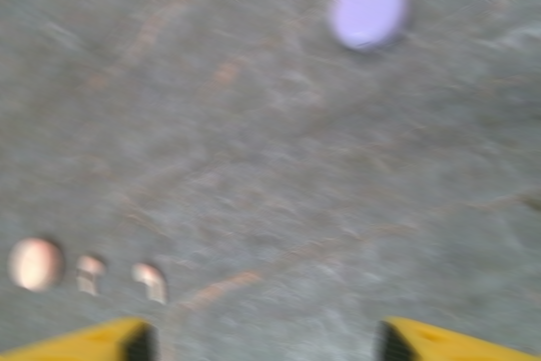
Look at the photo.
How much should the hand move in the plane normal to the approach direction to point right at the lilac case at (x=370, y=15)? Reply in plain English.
Jog 6.8 centimeters to the right and 8.0 centimeters up.
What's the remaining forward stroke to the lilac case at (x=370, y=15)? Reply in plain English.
19.2 centimeters more.
